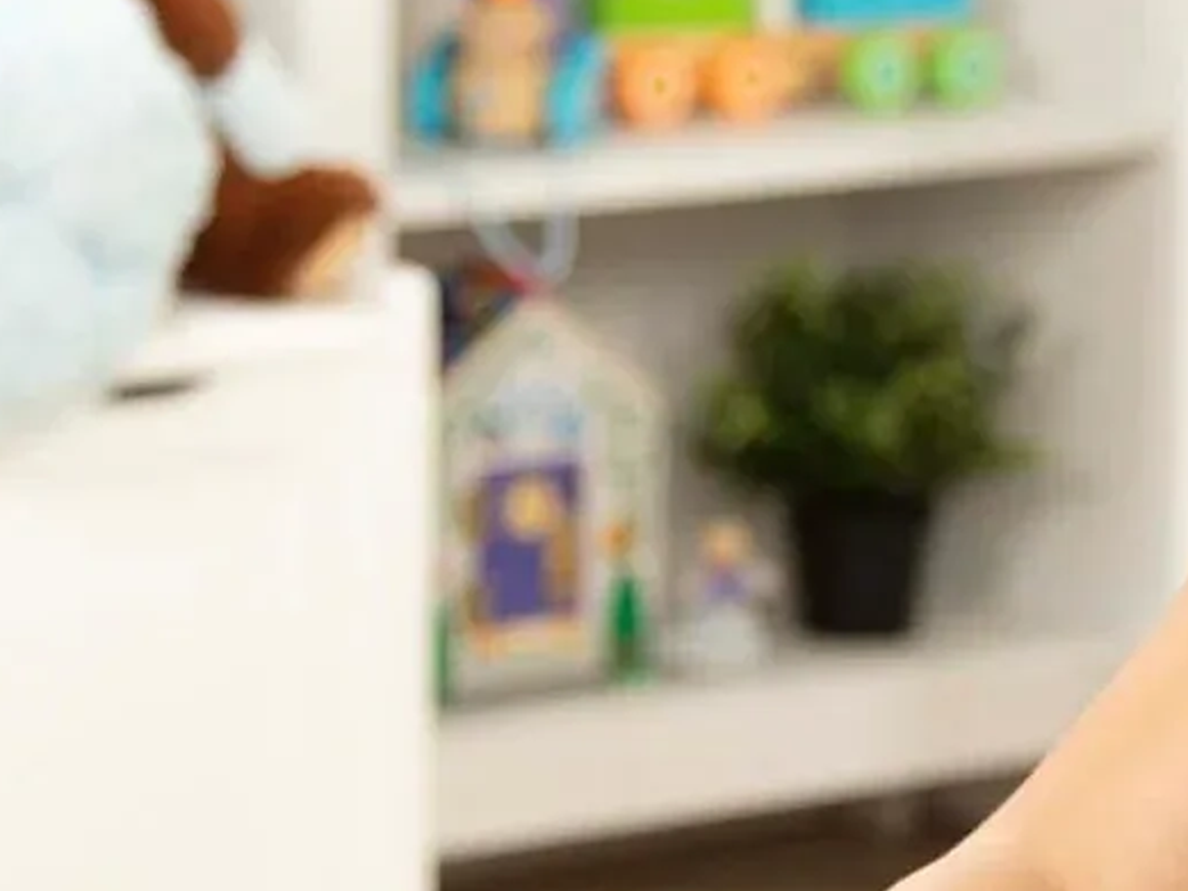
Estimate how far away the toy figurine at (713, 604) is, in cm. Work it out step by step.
Endpoints: (721, 511), (720, 677)
Actual size ~ 11.3 cm
Size in pixels = sqrt((721 - 720)**2 + (677 - 511)**2) = 166 px
Focal length ~ 5380 px
Depth = focal length * actual size / size in pixels = 5380 * 11.3 / 166 = 366.2 cm
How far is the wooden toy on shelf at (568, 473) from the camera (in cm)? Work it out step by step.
Endpoints: (547, 296), (547, 691)
Actual size ~ 25.7 cm
Size in pixels = 691 - 296 = 395 px
Depth = focal length * actual size / size in pixels = 5380 * 25.7 / 395 = 350.0 cm
